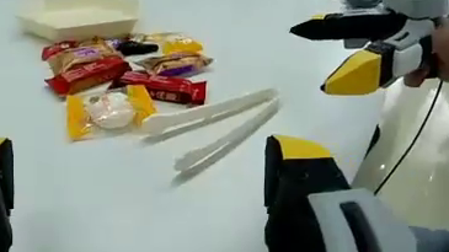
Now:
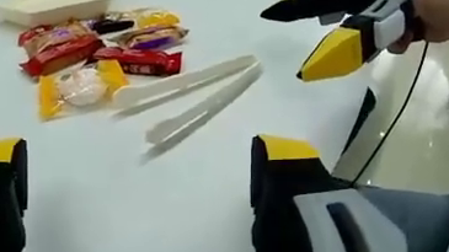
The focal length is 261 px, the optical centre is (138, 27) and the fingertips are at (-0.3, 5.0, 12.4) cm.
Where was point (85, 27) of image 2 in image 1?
[110, 47]
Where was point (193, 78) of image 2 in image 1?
[217, 108]
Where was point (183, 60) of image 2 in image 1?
[208, 90]
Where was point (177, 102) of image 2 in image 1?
[201, 131]
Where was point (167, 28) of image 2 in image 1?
[192, 56]
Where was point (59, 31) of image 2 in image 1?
[85, 50]
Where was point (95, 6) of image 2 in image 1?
[120, 27]
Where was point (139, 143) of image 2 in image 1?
[166, 170]
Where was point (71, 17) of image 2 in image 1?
[96, 36]
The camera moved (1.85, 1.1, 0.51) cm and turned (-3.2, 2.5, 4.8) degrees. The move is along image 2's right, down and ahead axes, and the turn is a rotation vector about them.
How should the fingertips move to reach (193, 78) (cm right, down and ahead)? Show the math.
In image 1: (217, 108)
Lens distortion: too large to triangulate
Depth ≈ 21.3 cm
Right of the camera ≈ 4.7 cm
Down from the camera ≈ 4.3 cm
Offset = (right, down, depth) − fingertips = (4.7, 4.3, 21.3) − (-0.3, 5.0, 12.4) = (5.0, -0.7, 8.9) cm
Between the fingers? no
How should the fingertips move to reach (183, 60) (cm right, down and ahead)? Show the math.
In image 1: (208, 90)
Lens distortion: too large to triangulate
Depth ≈ 25.7 cm
Right of the camera ≈ 4.6 cm
Down from the camera ≈ 3.4 cm
Offset = (right, down, depth) − fingertips = (4.6, 3.4, 25.7) − (-0.3, 5.0, 12.4) = (4.9, -1.6, 13.3) cm
Between the fingers? no
